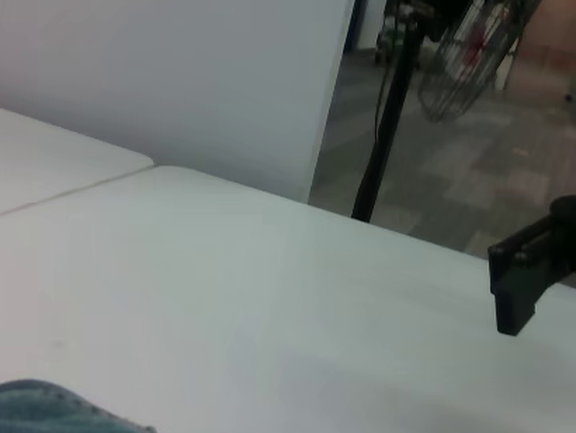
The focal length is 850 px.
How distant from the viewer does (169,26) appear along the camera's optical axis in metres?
0.885

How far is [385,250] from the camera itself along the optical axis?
0.732 meters

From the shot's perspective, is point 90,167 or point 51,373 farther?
point 90,167

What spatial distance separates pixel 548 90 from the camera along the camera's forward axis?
5.121 metres

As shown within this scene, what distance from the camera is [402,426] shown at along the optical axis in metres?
0.452

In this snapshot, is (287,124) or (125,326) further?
(287,124)

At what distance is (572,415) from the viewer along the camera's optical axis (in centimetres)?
50.7

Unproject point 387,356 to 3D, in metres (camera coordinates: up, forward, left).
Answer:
(-0.086, 0.529, -0.061)

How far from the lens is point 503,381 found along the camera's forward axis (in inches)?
20.87

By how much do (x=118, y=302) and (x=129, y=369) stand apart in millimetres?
81

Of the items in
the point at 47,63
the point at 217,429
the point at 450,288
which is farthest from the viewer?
the point at 47,63

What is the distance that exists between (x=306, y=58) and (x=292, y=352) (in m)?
0.431

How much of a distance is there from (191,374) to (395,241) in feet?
1.130

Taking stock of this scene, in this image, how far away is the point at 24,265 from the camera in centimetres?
54.9

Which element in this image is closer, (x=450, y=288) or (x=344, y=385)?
(x=344, y=385)

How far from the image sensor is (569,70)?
5057mm

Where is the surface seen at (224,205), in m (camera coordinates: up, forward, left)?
(0.009, 0.755, 0.056)

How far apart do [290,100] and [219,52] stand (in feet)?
0.287

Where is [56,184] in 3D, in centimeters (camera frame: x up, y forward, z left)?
(2.6, 71.4, 19.2)

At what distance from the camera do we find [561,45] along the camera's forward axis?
5.042m

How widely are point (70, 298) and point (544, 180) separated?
352.7 cm

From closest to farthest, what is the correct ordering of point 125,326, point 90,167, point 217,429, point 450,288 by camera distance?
point 217,429, point 125,326, point 450,288, point 90,167

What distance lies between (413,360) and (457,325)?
8.3 centimetres
